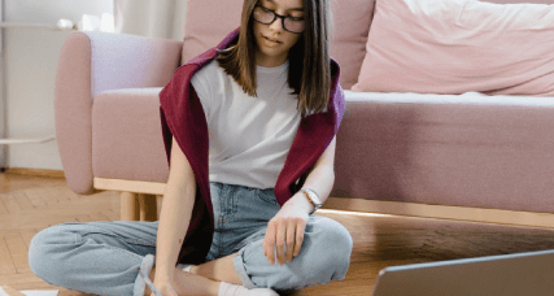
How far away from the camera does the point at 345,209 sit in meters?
1.59

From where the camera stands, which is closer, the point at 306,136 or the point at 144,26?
the point at 306,136

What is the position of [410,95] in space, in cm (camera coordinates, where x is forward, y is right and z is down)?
(167, 32, -13)

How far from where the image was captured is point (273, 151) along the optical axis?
1316 mm

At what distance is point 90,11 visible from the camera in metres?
2.94

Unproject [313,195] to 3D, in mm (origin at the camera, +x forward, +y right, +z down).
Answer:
(1206, 64, 84)

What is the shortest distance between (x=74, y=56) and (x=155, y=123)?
0.28 metres

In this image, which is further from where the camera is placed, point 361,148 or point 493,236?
point 493,236

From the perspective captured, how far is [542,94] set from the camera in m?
1.81

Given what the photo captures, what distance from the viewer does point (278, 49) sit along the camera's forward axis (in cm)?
124

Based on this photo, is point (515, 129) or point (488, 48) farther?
point (488, 48)

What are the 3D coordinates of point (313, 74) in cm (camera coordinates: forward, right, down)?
(128, 7, -14)

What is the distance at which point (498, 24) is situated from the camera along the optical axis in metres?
1.88

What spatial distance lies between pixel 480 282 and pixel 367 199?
761 mm

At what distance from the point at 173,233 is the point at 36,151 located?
6.91 ft

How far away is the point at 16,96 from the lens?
308 centimetres

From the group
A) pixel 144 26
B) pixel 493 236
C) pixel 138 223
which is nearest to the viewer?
pixel 138 223

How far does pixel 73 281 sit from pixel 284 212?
16.1 inches

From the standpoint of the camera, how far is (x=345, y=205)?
5.19ft

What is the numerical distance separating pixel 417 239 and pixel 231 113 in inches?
34.0

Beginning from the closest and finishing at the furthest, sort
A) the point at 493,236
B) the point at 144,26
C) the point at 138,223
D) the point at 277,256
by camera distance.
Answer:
the point at 277,256 → the point at 138,223 → the point at 493,236 → the point at 144,26

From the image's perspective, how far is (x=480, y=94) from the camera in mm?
1829

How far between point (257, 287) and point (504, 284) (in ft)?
1.69
